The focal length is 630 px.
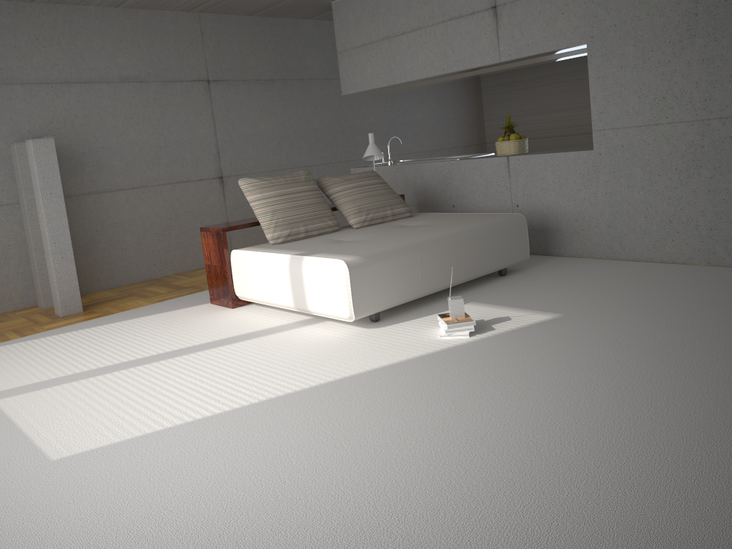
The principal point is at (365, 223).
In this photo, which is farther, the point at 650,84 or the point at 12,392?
the point at 650,84

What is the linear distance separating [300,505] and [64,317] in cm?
444

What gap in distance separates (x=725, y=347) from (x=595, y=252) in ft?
8.47

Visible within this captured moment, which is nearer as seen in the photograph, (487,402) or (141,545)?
(141,545)

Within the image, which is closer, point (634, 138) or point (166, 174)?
point (634, 138)

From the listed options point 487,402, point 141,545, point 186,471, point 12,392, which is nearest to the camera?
point 141,545

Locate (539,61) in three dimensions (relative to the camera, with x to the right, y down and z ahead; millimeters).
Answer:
(1822, -1712, 6643)

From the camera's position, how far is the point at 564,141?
1049 cm

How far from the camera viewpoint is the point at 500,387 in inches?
125

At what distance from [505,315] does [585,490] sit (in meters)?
2.23

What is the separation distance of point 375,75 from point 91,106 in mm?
3278

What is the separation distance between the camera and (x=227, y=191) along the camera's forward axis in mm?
8149

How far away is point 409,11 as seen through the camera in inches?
281

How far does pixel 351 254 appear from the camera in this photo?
14.8ft

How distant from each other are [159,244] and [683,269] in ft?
18.4

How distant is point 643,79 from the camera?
17.5ft

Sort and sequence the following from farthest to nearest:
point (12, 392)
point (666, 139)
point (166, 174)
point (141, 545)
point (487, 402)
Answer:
point (166, 174)
point (666, 139)
point (12, 392)
point (487, 402)
point (141, 545)

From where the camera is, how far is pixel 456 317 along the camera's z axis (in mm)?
4113

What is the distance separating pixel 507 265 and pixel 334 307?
182cm

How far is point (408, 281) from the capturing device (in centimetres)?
469

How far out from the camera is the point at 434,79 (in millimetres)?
7405

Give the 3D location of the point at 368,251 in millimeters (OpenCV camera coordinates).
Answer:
(18, 202, 4561)

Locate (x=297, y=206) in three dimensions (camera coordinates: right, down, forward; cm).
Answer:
(-62, -16, 565)
